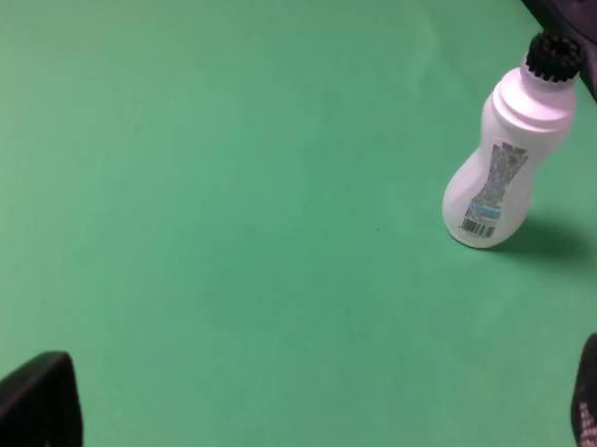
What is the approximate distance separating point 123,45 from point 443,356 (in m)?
0.307

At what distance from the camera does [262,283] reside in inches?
14.46

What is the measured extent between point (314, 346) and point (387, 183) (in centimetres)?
11.9

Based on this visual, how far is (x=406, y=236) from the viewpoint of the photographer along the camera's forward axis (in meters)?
0.385

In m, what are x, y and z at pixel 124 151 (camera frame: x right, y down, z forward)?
(-0.113, -0.047, 0.412)

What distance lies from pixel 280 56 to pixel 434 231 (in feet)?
0.563

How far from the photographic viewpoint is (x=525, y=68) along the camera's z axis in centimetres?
28.2

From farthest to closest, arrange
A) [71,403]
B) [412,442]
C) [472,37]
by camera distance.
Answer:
1. [472,37]
2. [412,442]
3. [71,403]

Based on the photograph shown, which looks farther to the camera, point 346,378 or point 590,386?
point 346,378

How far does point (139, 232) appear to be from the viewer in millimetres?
382

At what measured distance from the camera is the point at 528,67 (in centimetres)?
27.9

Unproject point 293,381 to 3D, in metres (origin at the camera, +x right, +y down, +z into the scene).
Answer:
(-0.003, 0.085, 0.339)

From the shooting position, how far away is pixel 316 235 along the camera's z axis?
38.4 cm

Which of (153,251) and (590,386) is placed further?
(153,251)

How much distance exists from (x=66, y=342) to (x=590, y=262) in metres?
0.304

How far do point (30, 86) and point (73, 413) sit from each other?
1.255 feet

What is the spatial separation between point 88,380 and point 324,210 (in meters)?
0.167

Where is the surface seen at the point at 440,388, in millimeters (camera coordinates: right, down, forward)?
(76, 88, 339)

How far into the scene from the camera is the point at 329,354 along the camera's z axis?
347mm

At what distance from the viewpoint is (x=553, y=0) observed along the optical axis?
447mm

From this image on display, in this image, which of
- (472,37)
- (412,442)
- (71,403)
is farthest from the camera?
(472,37)

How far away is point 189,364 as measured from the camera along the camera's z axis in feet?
1.123

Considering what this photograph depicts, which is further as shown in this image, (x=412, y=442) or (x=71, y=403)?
(x=412, y=442)
